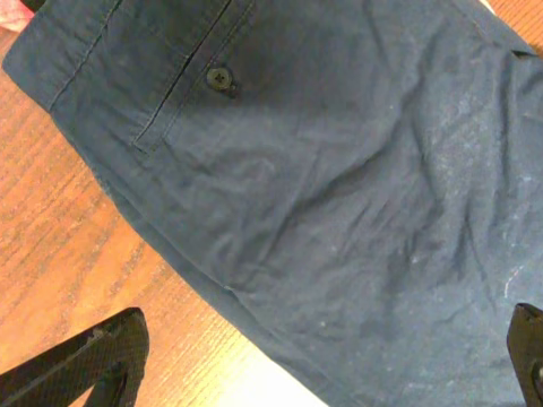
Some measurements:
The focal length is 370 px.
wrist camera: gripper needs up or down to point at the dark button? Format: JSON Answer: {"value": "up"}
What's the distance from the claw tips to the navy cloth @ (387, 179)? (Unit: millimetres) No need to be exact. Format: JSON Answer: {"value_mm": 167}
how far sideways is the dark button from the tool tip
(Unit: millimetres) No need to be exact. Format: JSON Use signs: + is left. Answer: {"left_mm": 69}
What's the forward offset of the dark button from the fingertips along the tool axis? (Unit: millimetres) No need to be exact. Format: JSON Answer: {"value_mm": 177}
